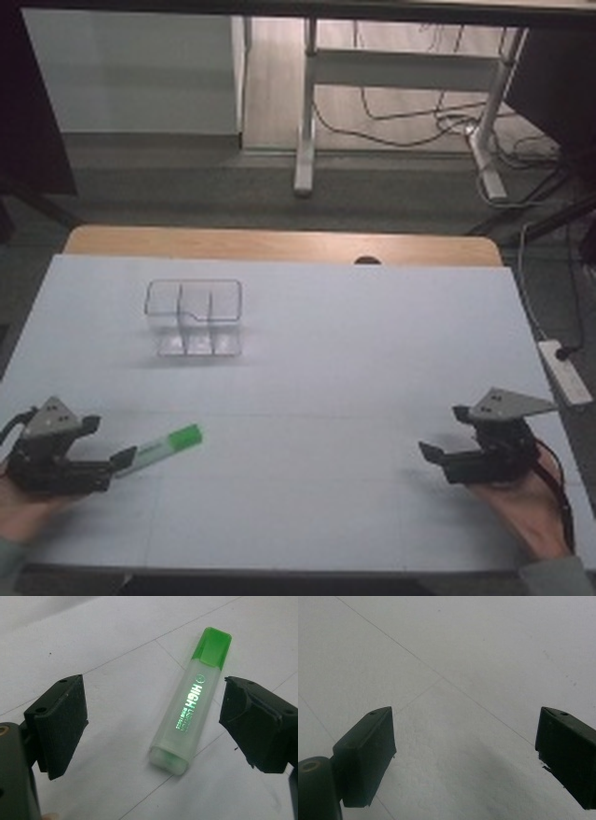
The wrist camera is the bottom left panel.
The physical width of the green highlighter at (x=190, y=703) comes out to 2.5 cm.
The depth of the green highlighter at (x=190, y=703) is 13.1 cm.
